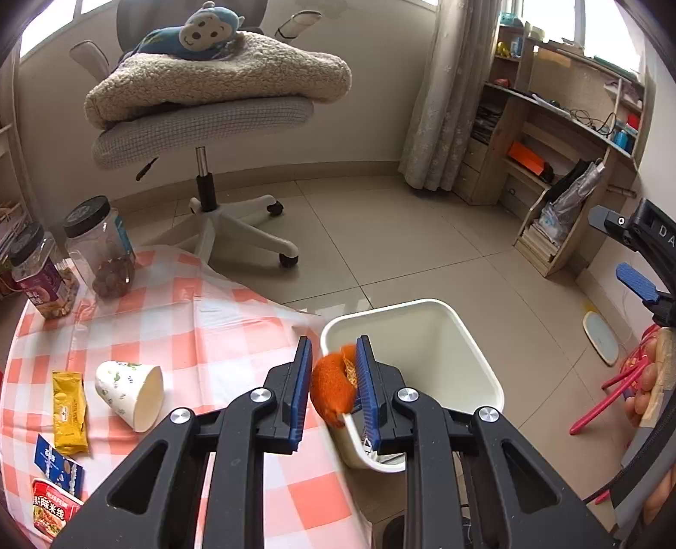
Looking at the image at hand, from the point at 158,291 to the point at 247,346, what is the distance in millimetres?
197

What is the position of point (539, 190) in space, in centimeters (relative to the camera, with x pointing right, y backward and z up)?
(106.7, -105.4, 45.4)

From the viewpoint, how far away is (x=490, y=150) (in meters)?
1.130

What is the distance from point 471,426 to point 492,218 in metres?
1.535

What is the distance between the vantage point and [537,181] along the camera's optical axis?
3.380 feet

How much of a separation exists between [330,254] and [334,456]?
2.340 feet

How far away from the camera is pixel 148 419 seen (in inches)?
8.59

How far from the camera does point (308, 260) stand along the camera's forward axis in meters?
0.870

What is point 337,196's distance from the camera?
47.59 inches

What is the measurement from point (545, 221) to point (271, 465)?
4.394 feet

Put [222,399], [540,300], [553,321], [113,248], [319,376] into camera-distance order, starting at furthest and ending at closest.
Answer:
[540,300]
[553,321]
[113,248]
[222,399]
[319,376]

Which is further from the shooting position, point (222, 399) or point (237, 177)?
point (237, 177)

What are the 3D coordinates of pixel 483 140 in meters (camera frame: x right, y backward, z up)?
(0.781, -1.129, 0.719)

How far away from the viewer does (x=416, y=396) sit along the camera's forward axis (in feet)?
0.250

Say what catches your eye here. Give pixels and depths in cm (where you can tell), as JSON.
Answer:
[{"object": "blue packet", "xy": [57, 462]}, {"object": "yellow sachet", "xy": [70, 413]}, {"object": "red packet", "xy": [51, 512]}, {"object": "white waste bin", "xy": [425, 336], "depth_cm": 44.7}, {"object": "checked tablecloth", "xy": [236, 336], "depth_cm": 33.8}, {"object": "office chair", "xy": [201, 121], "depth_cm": 35.6}]

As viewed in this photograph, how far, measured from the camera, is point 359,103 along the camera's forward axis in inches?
44.87

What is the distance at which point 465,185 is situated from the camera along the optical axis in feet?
4.404

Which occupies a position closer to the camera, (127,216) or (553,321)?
(553,321)
